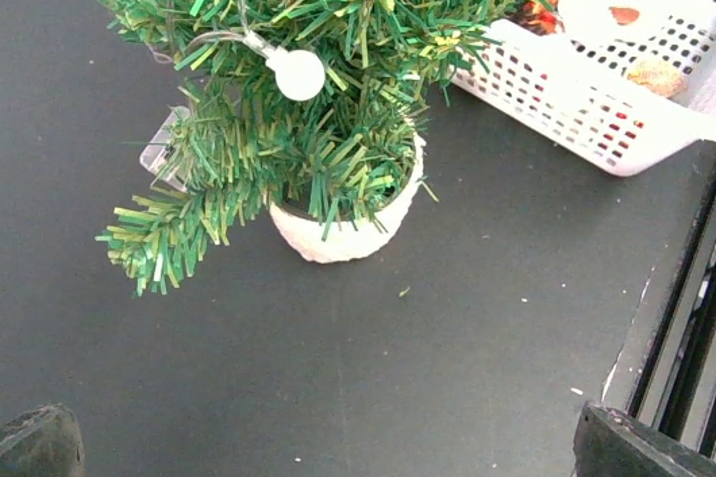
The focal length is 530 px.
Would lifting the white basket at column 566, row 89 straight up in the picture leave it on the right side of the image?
yes

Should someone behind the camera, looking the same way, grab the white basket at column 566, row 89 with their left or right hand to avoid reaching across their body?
right

